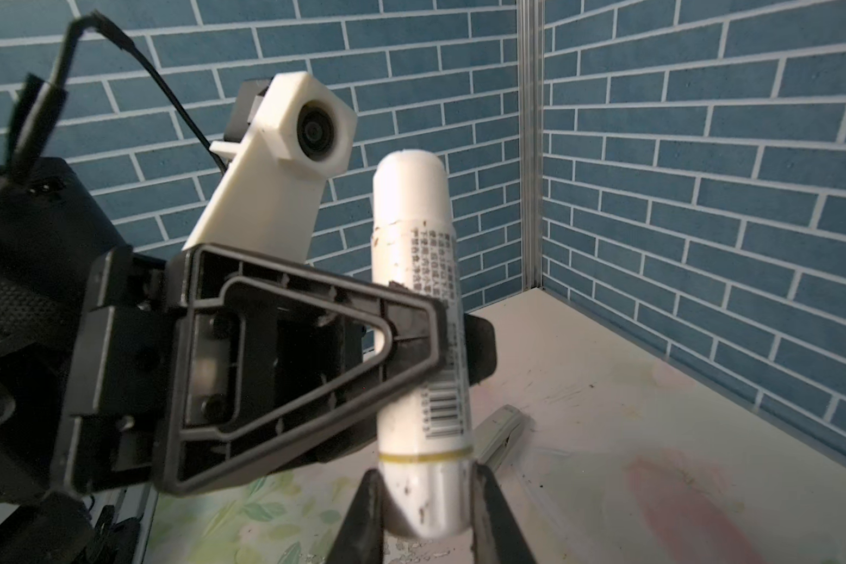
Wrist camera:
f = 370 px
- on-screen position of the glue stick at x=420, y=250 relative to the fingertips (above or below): Above
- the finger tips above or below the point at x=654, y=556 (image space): Above
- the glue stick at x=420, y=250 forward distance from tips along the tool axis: 1.1 inches
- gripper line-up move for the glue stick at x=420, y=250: Right 0.0 inches, then up 1.9 inches
